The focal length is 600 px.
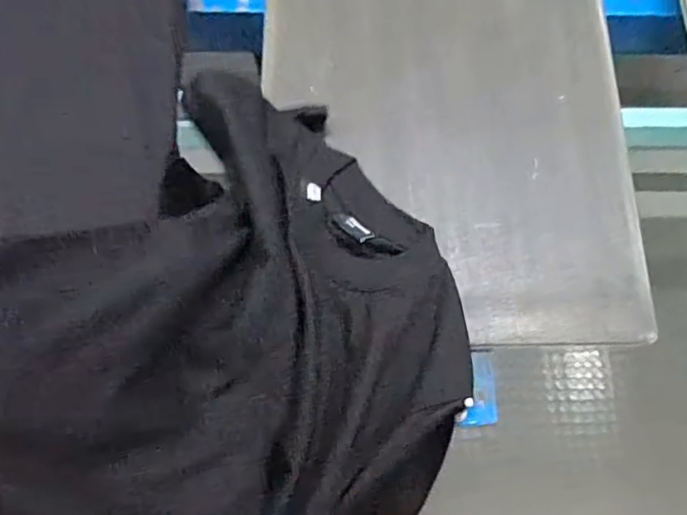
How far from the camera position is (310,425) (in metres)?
0.535

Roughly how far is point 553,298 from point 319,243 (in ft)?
0.796

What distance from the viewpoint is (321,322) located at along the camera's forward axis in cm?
57.3

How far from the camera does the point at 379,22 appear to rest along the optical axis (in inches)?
29.00

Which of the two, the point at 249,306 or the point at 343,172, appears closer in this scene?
the point at 249,306

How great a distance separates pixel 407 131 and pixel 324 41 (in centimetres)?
14.8

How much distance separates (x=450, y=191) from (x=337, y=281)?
164 millimetres

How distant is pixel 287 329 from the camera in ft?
1.783

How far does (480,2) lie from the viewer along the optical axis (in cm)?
73.5

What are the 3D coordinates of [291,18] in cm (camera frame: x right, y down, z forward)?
(-5.6, -27.2, 73.4)

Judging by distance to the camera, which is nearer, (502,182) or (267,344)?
(267,344)

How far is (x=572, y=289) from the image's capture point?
0.598 metres

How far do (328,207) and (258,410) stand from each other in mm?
220

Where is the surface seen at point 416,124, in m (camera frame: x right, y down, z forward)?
(0.085, -0.147, 0.689)

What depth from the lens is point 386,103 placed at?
27.61 inches

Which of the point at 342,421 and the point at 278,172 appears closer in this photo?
the point at 342,421

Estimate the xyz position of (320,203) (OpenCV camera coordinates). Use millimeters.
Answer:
(-20, -52, 618)

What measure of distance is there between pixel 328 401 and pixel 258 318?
0.100 meters

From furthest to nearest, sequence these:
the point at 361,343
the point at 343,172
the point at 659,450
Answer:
1. the point at 659,450
2. the point at 343,172
3. the point at 361,343

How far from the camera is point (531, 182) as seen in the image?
64.6 cm

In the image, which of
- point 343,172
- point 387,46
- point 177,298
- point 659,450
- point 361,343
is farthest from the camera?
point 659,450

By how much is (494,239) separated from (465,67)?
0.709 feet

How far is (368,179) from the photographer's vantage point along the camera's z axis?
0.650 m
